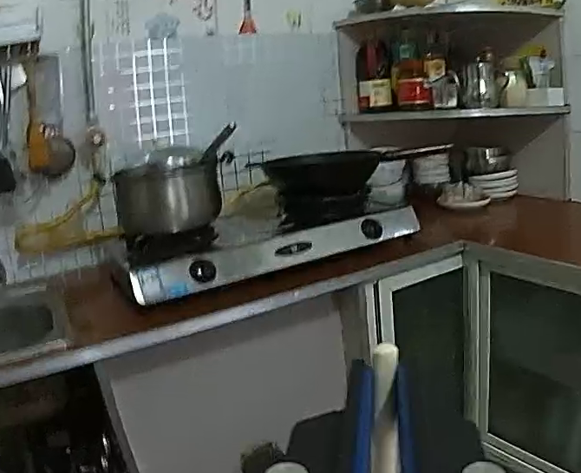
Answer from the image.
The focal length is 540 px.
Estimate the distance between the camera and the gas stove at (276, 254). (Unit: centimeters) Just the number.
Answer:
113.9
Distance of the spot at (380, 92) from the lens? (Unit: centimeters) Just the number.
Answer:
168.8
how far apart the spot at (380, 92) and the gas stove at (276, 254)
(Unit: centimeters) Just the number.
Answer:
81.4
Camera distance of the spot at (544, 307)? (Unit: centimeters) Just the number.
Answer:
117.4
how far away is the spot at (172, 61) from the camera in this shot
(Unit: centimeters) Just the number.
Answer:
147.2
